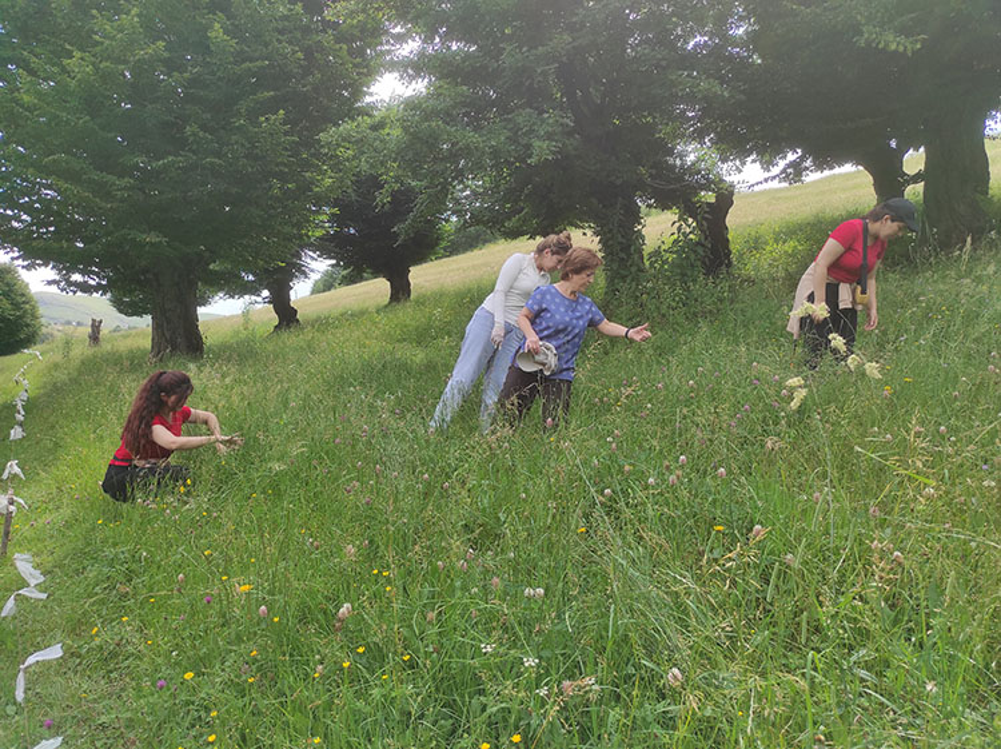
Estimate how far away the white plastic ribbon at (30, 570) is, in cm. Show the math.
Opposite edges: (17, 553), (38, 585)
Physical size ≈ 12.4 cm
Size in the image = √((38 - 17)² + (585 - 553)²) = 38 px
Focal length ≈ 540 px
Depth = focal length · physical size / size in the image = 540 · 12.4 / 38 = 176.2 cm
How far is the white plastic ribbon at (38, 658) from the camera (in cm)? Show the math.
Opposite edges: (62, 644), (15, 700)
Physical size ≈ 19.3 cm
Size in the image = √((62 - 15)² + (700 - 644)²) = 73 px
Depth = focal length · physical size / size in the image = 540 · 19.3 / 73 = 142.8 cm
